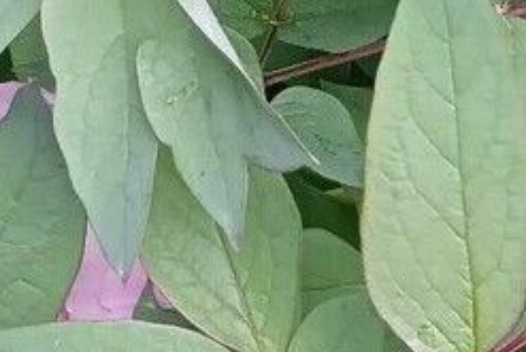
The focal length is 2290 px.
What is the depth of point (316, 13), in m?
0.505
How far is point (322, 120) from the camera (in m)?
0.479
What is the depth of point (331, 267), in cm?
45.7
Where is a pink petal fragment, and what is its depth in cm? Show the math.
Location: (103, 289)
Edge pixels: (92, 231), (99, 321)
Apparent size = √((99 - 92)² + (321 - 231)²) = 90 px
Actual size ≈ 1.7 cm
Depth = focal length · actual size / apparent size = 2290 · 1.7 / 90 = 43.3 cm
